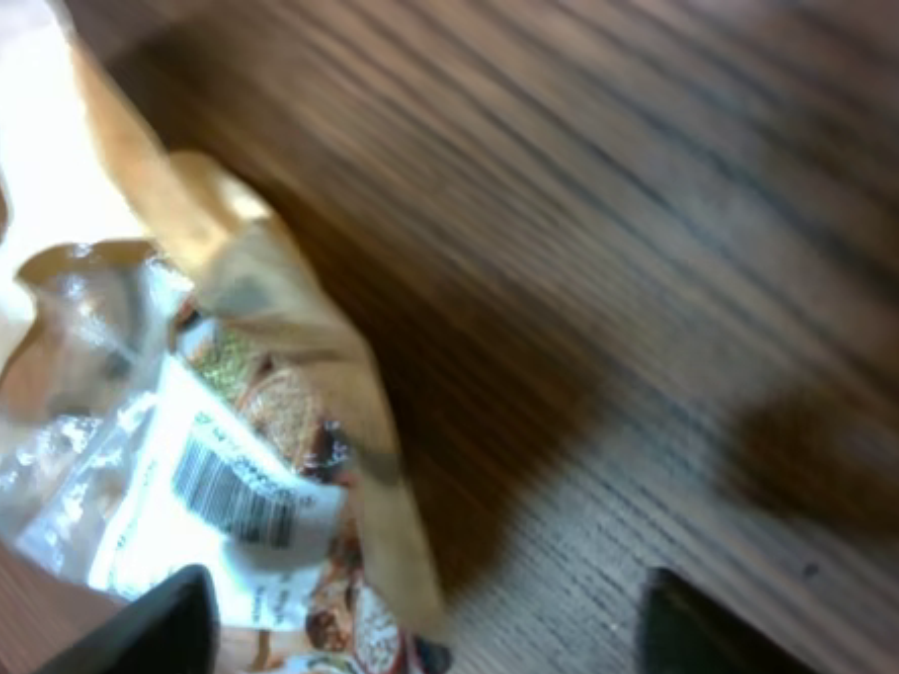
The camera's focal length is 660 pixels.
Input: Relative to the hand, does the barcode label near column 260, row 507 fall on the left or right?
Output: left
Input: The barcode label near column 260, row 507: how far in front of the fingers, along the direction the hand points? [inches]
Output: 0.8
